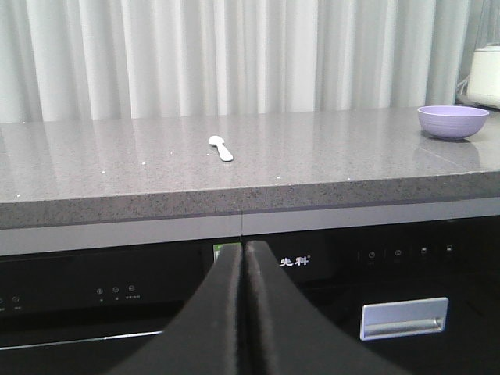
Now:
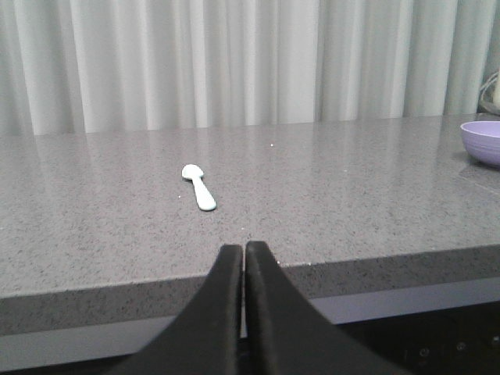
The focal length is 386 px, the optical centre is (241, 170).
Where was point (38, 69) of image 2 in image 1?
[97, 68]
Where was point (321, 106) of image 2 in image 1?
[321, 99]
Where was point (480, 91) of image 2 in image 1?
[458, 86]
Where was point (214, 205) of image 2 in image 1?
[232, 158]
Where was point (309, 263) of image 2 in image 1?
[290, 184]
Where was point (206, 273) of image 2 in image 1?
[226, 188]
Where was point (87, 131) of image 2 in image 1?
[133, 117]
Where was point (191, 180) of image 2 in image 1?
[215, 146]
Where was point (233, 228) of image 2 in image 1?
[244, 169]
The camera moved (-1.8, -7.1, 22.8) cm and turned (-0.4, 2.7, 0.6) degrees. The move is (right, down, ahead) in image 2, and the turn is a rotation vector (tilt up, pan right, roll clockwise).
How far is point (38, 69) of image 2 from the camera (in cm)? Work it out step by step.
In image 1: (97, 68)
Lens distortion: small
Without the rotation = (97, 68) rotated by (0.4, -2.7, -0.6) degrees = (74, 65)
Shift in x = 74 - 38 = 36 px
Pixels from centre = 74 - 241 = -167 px
Depth = (focal length * move right - pixels from centre * move ahead) / shift = (386 * (-1.8) - (-167) * 22.8) / 36 = (-694.8 - (-3807.6)) / 36 = 3112.8 / 36 = 86.5 cm
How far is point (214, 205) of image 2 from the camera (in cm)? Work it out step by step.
In image 1: (232, 158)
Lens distortion: small
Without the rotation = (232, 158) rotated by (0.4, -2.7, -0.6) degrees = (214, 155)
Shift in y = 155 - 205 = -50 px
Pixels from centre = 155 - 170 = -15 px
Depth = (focal length * move down - pixels from centre * move ahead) / shift = (386 * (-7.1) - (-15) * 22.8) / (-50) = (-2740.6 - (-342)) / (-50) = -2398.6 / (-50) = 48.0 cm
